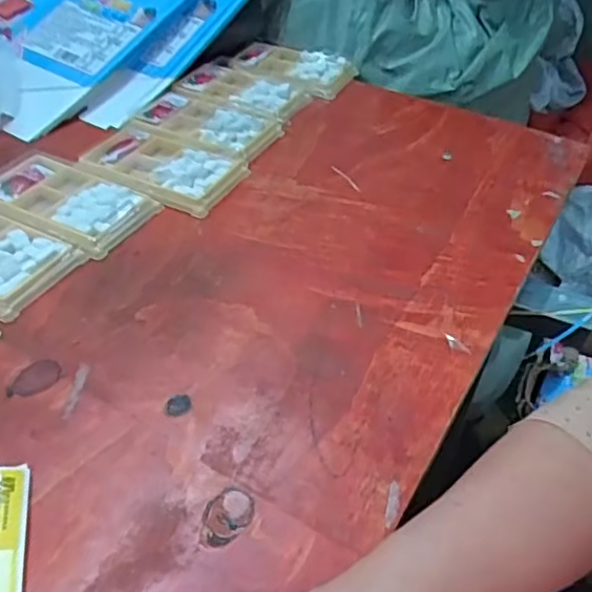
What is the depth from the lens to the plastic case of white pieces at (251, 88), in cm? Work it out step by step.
Opposite edges: (189, 73), (305, 106)
Real span across the view ≈ 12.4 cm
Span in pixels = √((305 − 189)² + (106 − 73)²) = 121 px
Focal length ≈ 620 px
Depth = focal length × real span / span in pixels = 620 × 12.4 / 121 = 63.5 cm
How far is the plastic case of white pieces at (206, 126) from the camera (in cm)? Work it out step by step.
Opposite edges: (144, 108), (272, 143)
Real span across the view ≈ 12.6 cm
Span in pixels = √((272 − 144)² + (143 − 108)²) = 133 px
Depth = focal length × real span / span in pixels = 620 × 12.6 / 133 = 58.7 cm
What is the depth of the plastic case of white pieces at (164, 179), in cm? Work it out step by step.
Opposite edges: (89, 150), (229, 192)
Real span across the view ≈ 12.7 cm
Span in pixels = √((229 − 89)² + (192 − 150)²) = 146 px
Depth = focal length × real span / span in pixels = 620 × 12.7 / 146 = 53.9 cm
